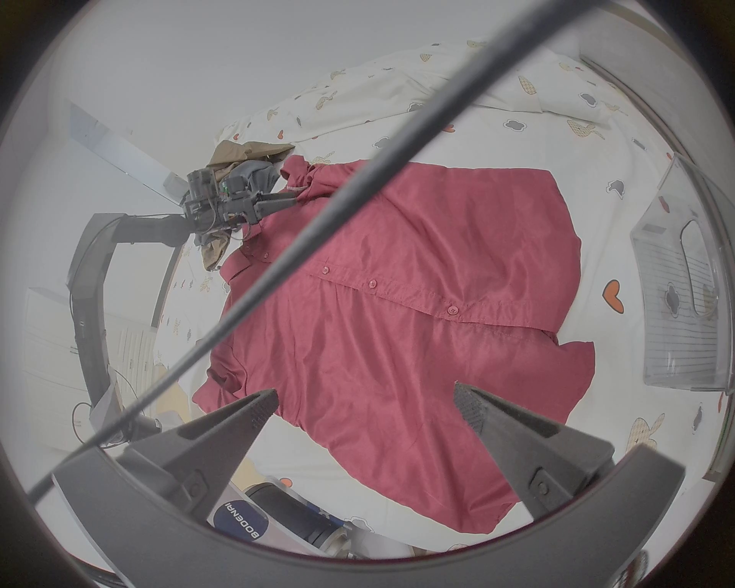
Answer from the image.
Which is at less depth: the spot at <312, 330> or the spot at <208, 260>?
Answer: the spot at <312, 330>
What is the depth value of the spot at <506, 268>?
Answer: 198 millimeters
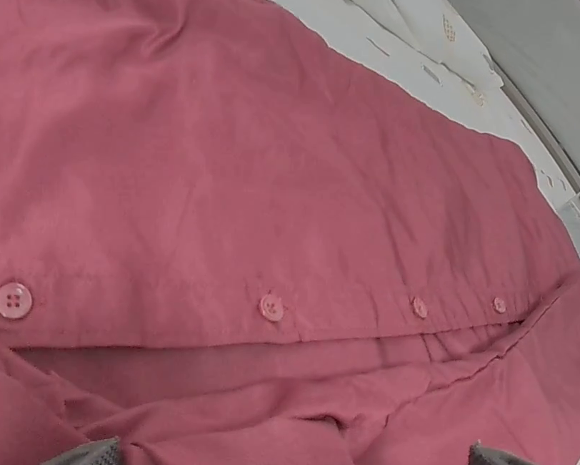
Which is at less depth: the spot at <461, 73> or the spot at <147, 338>?
Answer: the spot at <147, 338>
What is the depth value of the spot at <413, 23>?
Answer: 518 millimeters
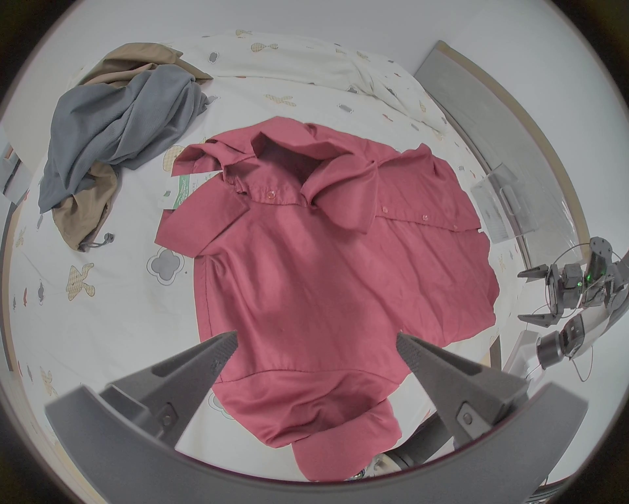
Which is at less depth: the spot at <402, 198> or the spot at <402, 284>?
Answer: the spot at <402, 284>
What is the depth value of the spot at <257, 170>?
Answer: 225 millimeters
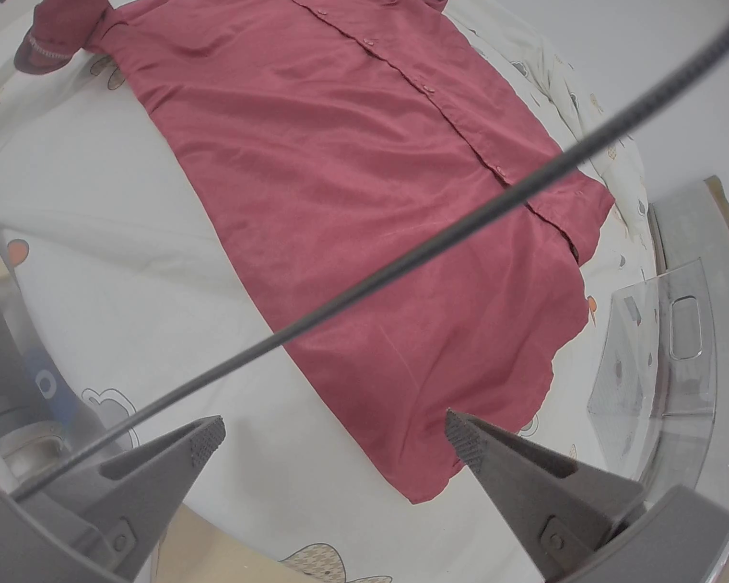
Which is at less depth: the spot at <318, 116> or the spot at <389, 414>?
Answer: the spot at <389, 414>
What is the depth value of the spot at <497, 447>?
Answer: 64 millimeters
